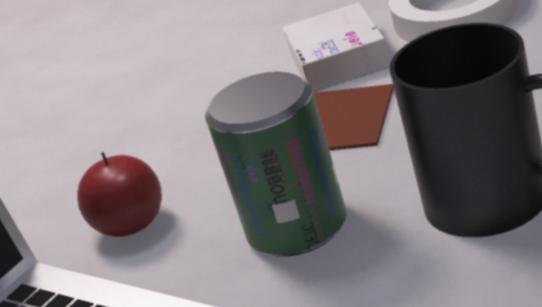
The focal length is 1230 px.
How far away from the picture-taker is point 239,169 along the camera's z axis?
81.6 centimetres

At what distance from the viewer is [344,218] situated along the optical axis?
859mm

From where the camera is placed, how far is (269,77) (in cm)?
84.2

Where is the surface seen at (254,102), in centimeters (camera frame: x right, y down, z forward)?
(-1.1, -3.4, 81.7)

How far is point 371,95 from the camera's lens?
100.5cm

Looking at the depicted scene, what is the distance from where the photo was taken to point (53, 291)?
34.26 inches

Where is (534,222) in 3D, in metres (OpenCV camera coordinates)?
(0.175, 0.046, 0.808)

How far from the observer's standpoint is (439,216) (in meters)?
0.820

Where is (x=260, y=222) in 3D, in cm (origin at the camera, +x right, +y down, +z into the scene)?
(-0.7, 4.7, 83.6)

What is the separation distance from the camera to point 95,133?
1085mm

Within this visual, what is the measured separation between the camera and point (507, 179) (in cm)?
78.8

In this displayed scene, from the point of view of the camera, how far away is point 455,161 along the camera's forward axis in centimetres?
78.2
